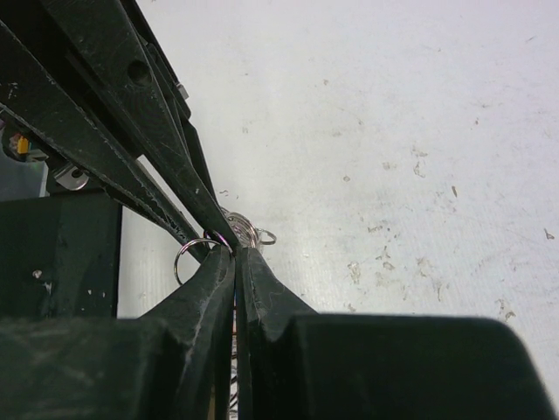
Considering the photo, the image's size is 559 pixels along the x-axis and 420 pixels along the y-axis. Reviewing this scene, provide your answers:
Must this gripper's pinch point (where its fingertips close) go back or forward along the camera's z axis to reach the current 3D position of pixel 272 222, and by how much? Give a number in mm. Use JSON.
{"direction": "forward", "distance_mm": 238}

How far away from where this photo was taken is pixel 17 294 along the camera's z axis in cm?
34.0

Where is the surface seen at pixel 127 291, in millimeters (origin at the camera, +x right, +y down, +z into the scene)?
(-146, 78, 349)

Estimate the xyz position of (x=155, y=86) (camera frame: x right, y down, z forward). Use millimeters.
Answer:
(-46, -45, 135)

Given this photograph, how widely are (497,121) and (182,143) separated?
16.64 inches

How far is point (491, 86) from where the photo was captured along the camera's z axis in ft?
1.557

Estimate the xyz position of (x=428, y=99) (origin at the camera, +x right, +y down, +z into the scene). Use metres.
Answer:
(0.174, -0.130, 0.463)

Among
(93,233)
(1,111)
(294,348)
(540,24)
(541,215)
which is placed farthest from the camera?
(540,24)

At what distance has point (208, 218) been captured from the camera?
0.485 ft

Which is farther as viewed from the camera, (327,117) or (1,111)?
(327,117)

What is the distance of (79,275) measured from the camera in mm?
352

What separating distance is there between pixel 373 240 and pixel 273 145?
0.148 metres

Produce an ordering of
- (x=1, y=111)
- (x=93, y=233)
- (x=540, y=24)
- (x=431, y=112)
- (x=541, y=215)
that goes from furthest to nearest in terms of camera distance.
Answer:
(x=540, y=24)
(x=431, y=112)
(x=541, y=215)
(x=93, y=233)
(x=1, y=111)

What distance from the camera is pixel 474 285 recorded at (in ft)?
1.197

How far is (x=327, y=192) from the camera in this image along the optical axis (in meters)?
0.403

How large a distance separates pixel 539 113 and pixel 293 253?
13.04 inches

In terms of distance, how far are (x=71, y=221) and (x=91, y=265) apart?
56mm

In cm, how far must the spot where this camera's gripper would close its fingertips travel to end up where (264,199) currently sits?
25.1

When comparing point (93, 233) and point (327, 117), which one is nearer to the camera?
point (93, 233)

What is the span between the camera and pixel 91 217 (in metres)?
0.379

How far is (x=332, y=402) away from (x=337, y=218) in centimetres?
36.2

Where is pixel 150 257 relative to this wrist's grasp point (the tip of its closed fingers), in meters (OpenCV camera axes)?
(-0.110, 0.029, 0.217)

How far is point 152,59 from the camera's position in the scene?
6.23 inches

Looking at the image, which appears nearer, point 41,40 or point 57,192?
point 41,40

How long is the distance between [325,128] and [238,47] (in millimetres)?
170

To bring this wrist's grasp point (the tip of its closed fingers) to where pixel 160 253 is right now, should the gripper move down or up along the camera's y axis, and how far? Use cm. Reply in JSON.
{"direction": "down", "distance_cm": 2.5}

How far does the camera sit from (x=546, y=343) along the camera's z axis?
1.133 feet
